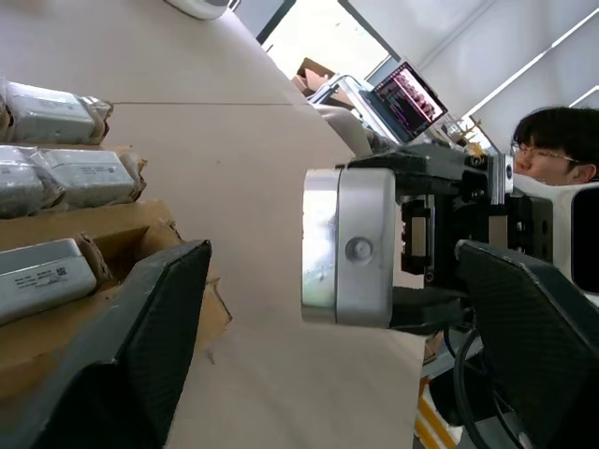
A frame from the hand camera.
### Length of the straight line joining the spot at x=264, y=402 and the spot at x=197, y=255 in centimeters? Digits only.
16.6

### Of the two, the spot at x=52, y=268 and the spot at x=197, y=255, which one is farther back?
spot at x=52, y=268

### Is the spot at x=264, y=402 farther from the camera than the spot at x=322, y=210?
yes

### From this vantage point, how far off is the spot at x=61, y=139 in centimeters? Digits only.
19.9

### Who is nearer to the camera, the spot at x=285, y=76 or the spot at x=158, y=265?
spot at x=158, y=265

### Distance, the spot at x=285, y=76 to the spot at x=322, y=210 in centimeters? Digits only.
65.9

